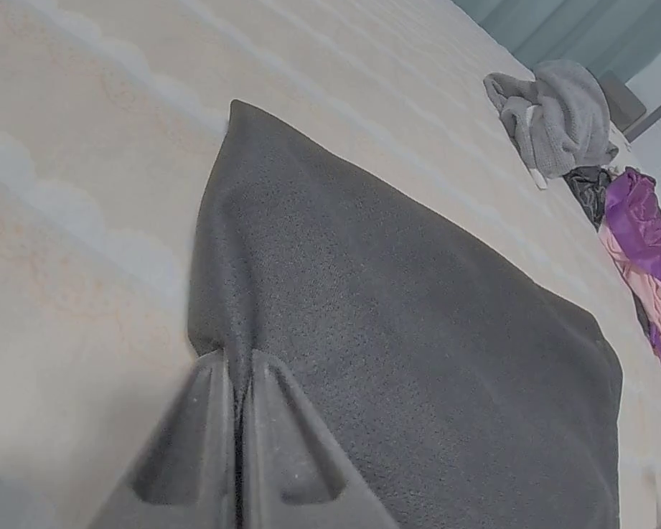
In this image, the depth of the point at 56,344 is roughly 8.1 cm.
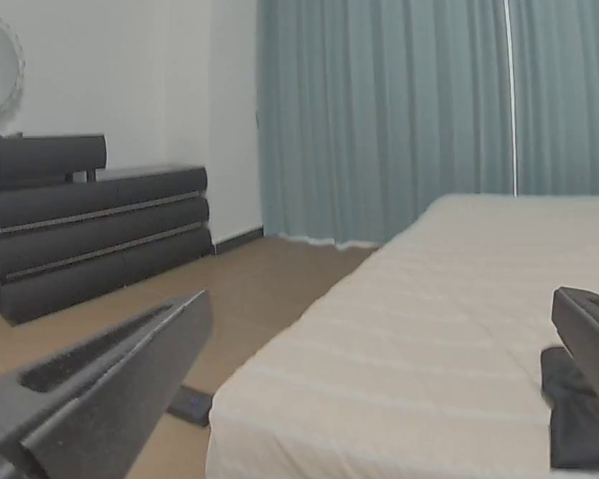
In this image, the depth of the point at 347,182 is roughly 226.4 cm.
